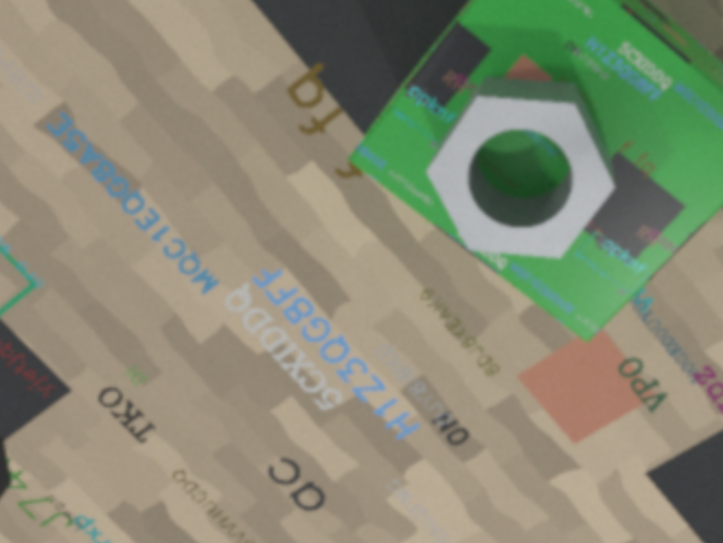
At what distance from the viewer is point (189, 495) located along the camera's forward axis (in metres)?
0.337

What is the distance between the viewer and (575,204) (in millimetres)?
175

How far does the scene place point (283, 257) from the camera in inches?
11.37

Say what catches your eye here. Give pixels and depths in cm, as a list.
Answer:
- nut (509, 213): 18.6 cm
- box (629, 104): 18.1 cm

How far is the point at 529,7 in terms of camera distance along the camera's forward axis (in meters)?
0.177

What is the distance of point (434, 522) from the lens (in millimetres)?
320

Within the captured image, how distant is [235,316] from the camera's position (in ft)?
0.989
